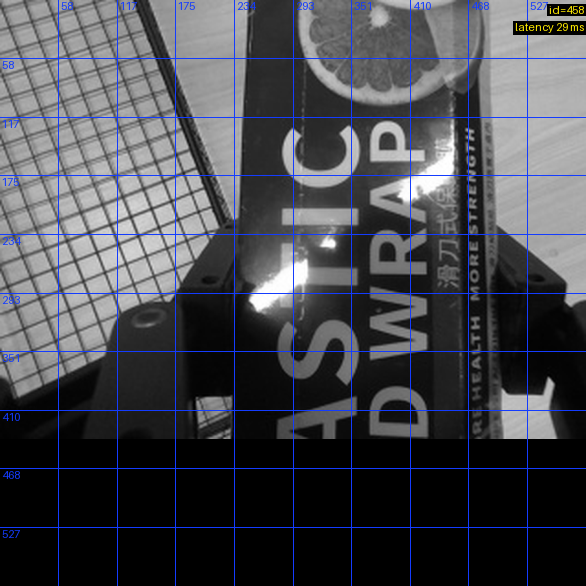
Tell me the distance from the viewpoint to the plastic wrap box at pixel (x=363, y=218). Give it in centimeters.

7.5

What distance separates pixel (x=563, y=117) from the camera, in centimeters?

26.0

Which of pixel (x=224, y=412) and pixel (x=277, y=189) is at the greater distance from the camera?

pixel (x=224, y=412)

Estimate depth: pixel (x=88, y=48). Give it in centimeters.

24.3

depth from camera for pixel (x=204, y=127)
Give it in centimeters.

24.4

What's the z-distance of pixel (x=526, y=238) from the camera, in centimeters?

25.3

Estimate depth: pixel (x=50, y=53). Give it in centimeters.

24.2

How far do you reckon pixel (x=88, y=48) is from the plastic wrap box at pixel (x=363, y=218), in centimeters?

23.9

